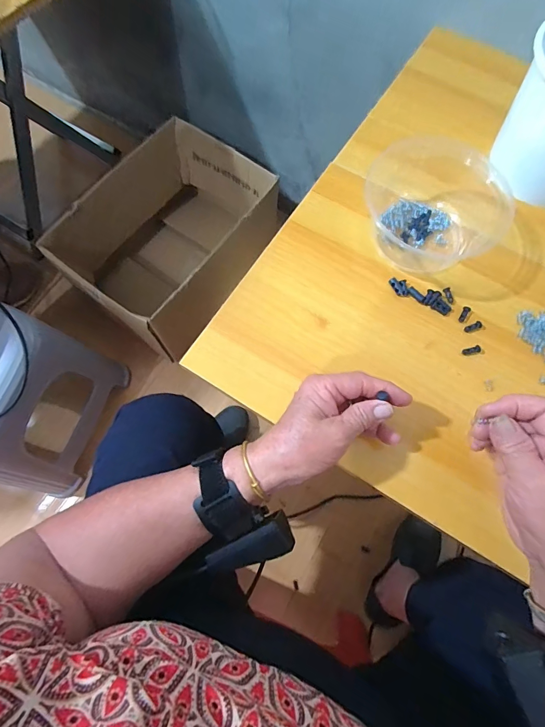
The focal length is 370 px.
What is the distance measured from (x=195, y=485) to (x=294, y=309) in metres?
0.184

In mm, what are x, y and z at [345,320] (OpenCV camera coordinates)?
(71, -42, 354)

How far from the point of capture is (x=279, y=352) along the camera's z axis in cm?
34.5

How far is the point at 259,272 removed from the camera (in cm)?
36.7

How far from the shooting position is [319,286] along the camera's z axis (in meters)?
0.366

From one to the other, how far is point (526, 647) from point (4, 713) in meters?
0.268

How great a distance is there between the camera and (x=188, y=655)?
0.677ft

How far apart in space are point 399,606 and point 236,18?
3.355 ft

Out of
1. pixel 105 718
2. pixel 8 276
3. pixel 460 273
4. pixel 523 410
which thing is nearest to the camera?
pixel 105 718

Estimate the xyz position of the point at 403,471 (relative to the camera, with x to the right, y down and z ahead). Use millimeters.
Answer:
(112, 92, 310)

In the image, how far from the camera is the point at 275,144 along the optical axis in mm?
798

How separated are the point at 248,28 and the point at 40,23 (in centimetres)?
62.2

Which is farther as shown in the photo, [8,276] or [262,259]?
[8,276]

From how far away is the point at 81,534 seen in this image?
27.0cm

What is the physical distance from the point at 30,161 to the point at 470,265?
89.2 centimetres

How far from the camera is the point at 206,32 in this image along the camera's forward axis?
68.1cm

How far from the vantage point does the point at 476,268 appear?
1.226 ft

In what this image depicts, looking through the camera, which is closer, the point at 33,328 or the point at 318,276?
the point at 318,276

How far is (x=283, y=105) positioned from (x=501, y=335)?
63.0cm

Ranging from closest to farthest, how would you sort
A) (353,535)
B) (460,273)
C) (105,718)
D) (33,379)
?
(105,718)
(460,273)
(33,379)
(353,535)

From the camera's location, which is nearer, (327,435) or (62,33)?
(327,435)

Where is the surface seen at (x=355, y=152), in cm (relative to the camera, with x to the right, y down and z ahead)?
(9.6, -24.5, 42.2)

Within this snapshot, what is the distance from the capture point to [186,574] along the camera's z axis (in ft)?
0.996
